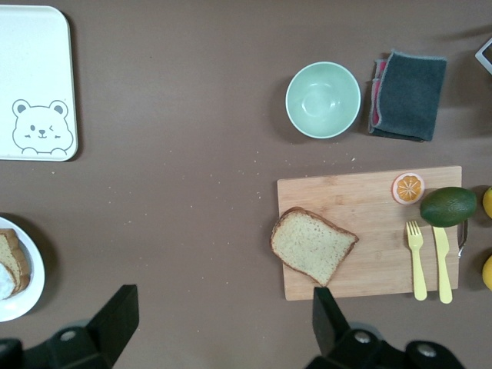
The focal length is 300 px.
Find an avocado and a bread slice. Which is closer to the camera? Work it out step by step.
Avocado: at (447, 207), depth ≈ 48.0 cm
Bread slice: at (308, 242), depth ≈ 54.1 cm
Compare the depths: 48.0 < 54.1
Closer: avocado
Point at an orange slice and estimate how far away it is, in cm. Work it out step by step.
Position in the image: (409, 187)
Edge pixels: (392, 188), (423, 188)
Apparent size = 423 - 392 = 31 px
True size ≈ 5.6 cm
Depth = focal length × true size / apparent size = 300 × 5.6 / 31 = 54.2 cm
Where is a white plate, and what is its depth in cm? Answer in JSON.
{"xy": [14, 307], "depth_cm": 59.0}
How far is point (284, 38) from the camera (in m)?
0.514
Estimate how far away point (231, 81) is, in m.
0.529
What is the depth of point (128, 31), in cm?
52.1
